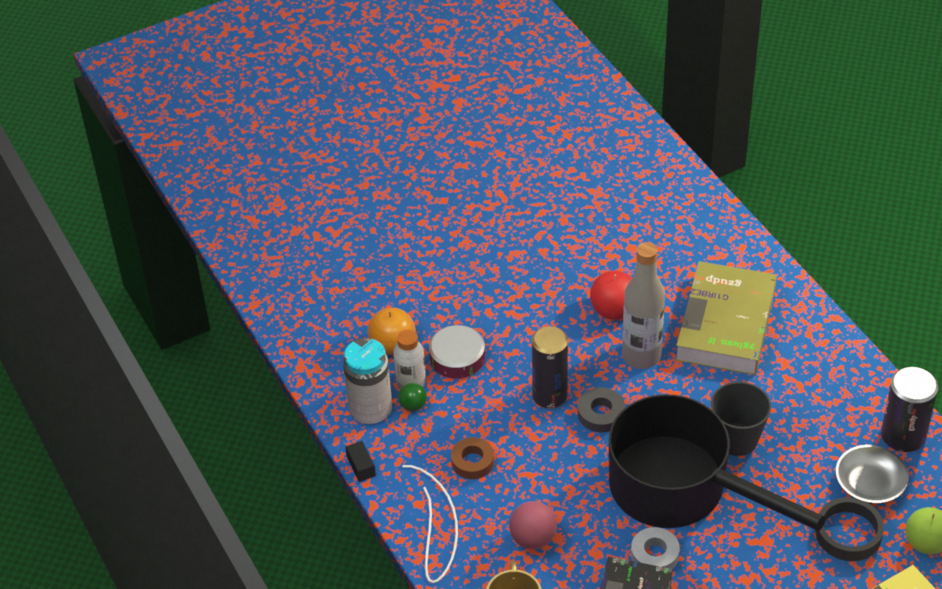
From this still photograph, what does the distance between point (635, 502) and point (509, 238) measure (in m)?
0.590

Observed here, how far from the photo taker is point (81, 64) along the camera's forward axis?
3434 mm

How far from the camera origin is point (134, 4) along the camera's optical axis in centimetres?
464.5

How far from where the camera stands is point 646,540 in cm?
267.6

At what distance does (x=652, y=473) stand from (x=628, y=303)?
0.253m

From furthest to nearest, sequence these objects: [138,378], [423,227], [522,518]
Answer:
1. [423,227]
2. [522,518]
3. [138,378]

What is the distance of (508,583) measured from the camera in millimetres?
2569

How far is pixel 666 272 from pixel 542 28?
63.5cm

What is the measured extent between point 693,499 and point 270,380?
1364 millimetres

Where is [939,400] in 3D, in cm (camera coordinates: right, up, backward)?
(91.5, -20.6, -374.0)

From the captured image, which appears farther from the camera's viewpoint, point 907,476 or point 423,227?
point 423,227

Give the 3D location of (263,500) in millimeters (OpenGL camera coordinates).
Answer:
(-393, -390, -3627)

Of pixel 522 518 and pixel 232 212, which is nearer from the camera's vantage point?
pixel 522 518

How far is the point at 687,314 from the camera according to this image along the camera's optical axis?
9.639 ft

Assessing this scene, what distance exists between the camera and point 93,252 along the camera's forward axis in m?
4.083

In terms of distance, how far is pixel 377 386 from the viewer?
279.4cm

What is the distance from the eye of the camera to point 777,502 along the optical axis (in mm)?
2599
